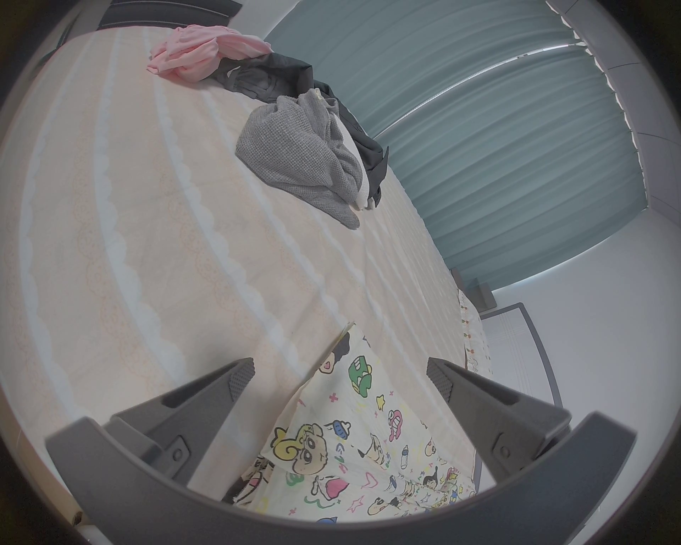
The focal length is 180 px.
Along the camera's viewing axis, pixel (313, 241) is 9.4 in out.
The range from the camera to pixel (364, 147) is 12.7 in.
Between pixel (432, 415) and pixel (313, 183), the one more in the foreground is pixel (313, 183).
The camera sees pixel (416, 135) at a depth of 42.5 in.
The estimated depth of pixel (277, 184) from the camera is 8.7 in.
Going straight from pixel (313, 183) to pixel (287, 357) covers 8.6 in.
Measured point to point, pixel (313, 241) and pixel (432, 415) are 16.3 in apart.
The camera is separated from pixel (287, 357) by 5.9 in.
